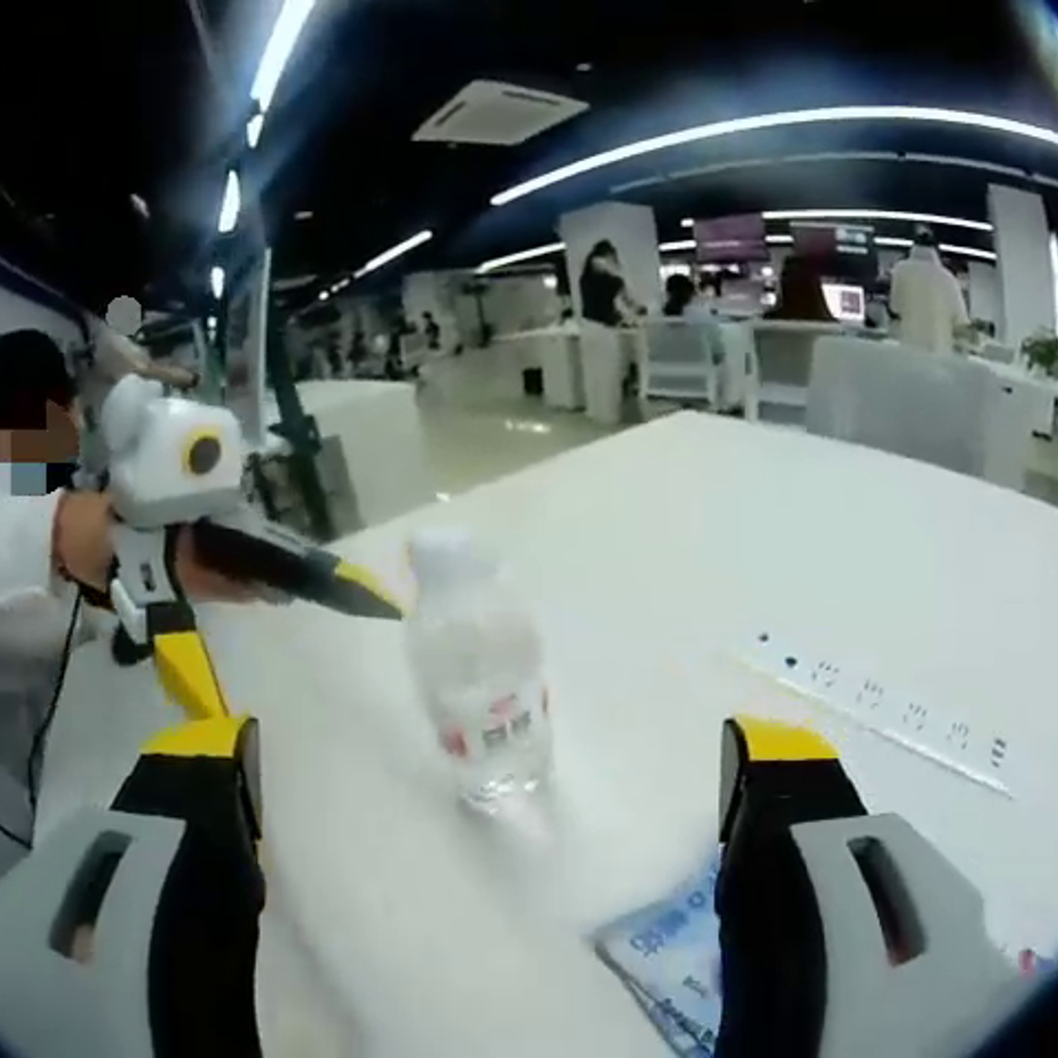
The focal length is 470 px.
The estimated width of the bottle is 5.2 cm.
